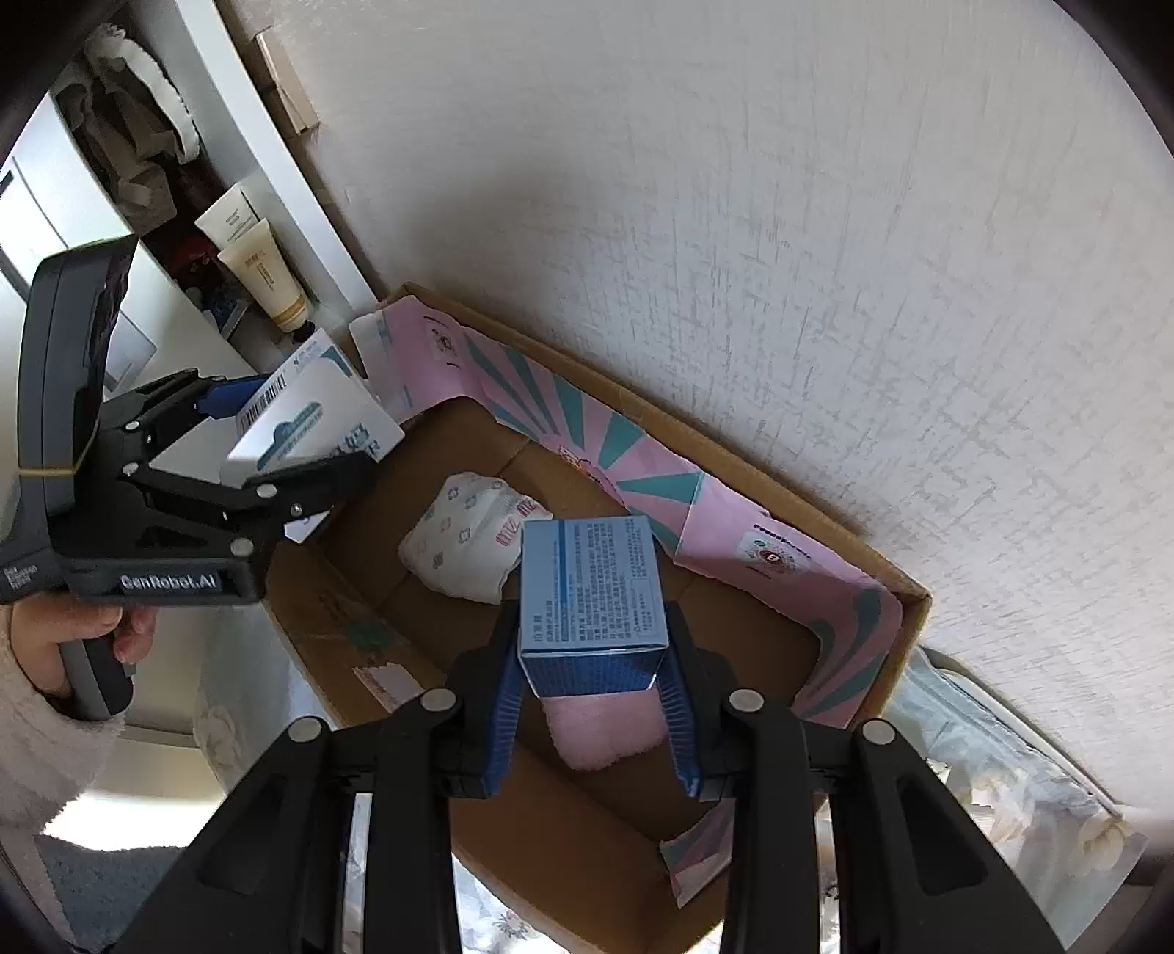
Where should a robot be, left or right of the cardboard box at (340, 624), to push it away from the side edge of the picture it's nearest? left
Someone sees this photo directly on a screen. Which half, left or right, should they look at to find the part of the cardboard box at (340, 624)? left
